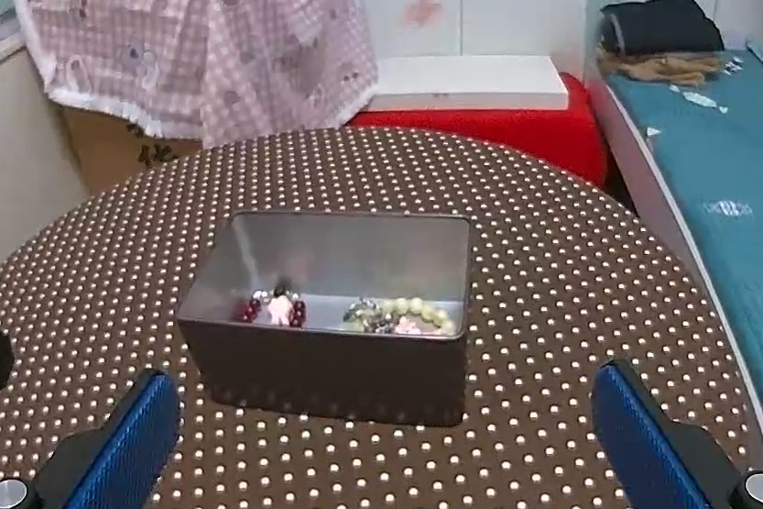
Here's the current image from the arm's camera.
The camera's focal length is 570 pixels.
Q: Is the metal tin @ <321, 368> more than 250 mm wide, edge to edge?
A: no
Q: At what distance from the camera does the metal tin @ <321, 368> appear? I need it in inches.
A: The camera is 10.5 in from the metal tin @ <321, 368>.
